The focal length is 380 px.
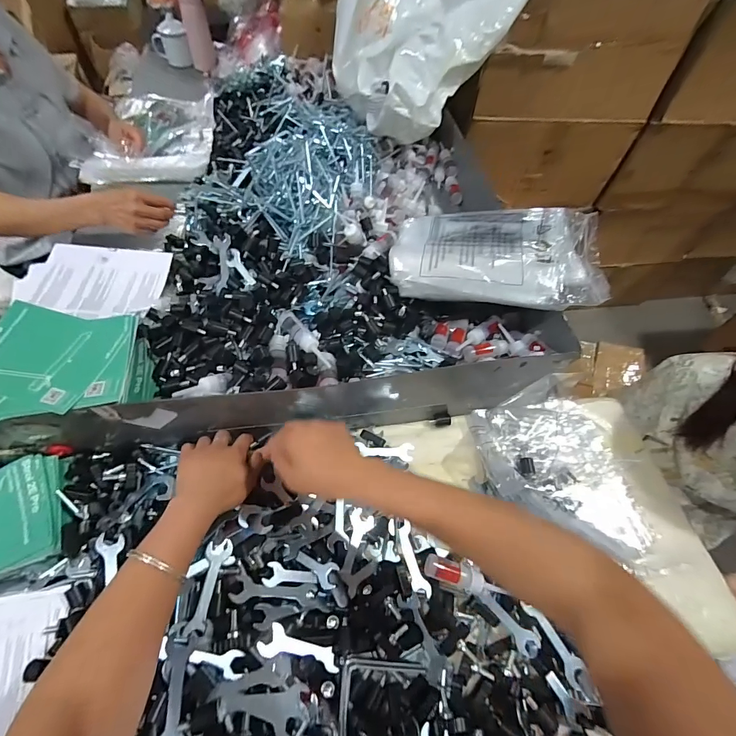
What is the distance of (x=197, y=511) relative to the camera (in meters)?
0.381

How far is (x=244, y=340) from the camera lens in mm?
556

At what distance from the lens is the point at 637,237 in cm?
141.1

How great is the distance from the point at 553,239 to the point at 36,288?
0.866m

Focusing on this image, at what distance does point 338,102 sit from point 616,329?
4.980 feet

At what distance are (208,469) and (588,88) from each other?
4.154ft

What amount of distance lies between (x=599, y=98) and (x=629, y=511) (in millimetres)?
1060

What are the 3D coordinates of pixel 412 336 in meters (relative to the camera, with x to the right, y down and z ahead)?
(0.074, -0.052, 0.626)

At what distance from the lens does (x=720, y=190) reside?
1274mm

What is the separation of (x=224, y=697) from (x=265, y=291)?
1.577ft

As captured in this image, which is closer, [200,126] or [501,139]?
[200,126]

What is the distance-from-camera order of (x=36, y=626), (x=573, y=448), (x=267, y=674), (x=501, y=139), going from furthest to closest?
(x=501, y=139) → (x=573, y=448) → (x=36, y=626) → (x=267, y=674)

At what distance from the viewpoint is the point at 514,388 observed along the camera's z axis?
59.9 cm

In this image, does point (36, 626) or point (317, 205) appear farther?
point (317, 205)

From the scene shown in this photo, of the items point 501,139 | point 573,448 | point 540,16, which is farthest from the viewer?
point 501,139

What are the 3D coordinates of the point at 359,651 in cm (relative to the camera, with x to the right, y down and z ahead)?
(-1.0, 31.7, 42.3)

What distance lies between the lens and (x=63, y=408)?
1.433 ft

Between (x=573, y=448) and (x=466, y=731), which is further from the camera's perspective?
(x=573, y=448)

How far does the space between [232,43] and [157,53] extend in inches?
9.07

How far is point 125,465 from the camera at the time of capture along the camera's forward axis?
502mm

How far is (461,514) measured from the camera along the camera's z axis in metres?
0.323

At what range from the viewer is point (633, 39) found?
91.5 centimetres

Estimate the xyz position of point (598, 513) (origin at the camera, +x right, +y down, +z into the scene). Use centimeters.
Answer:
(33.3, 21.1, 54.7)
